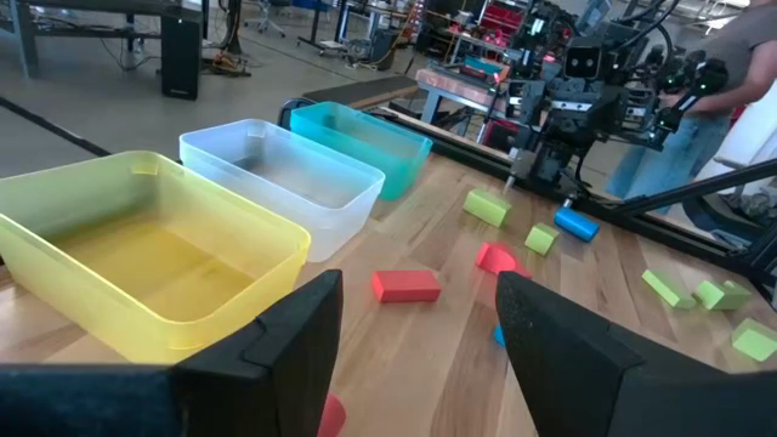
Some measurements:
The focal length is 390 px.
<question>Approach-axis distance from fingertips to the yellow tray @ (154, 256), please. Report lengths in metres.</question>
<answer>0.194 m</answer>
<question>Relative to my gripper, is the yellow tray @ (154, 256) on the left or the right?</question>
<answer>Left</answer>
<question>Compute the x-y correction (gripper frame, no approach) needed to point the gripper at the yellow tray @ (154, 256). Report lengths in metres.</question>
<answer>Left by 0.205 m and down by 0.080 m</answer>
